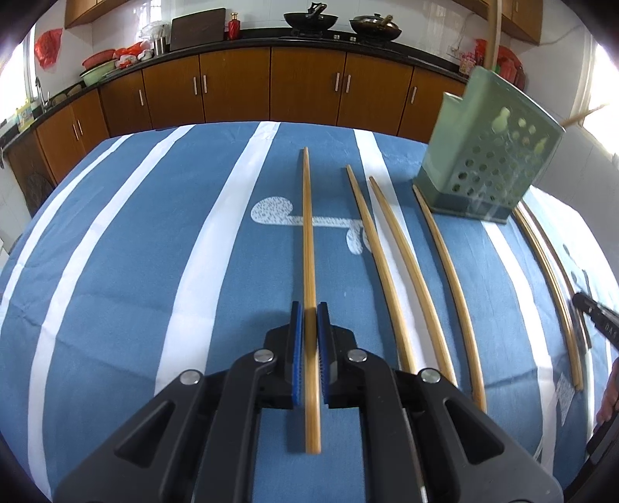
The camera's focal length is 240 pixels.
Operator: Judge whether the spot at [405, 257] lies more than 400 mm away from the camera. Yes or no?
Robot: No
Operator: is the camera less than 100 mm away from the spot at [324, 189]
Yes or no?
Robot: No
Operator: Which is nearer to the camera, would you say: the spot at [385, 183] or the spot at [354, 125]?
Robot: The spot at [385, 183]
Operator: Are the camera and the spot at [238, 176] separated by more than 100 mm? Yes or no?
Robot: Yes
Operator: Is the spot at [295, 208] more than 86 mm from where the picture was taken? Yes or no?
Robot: Yes
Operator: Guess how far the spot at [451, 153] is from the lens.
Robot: 157 mm
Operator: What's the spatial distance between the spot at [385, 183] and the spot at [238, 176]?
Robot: 140 mm
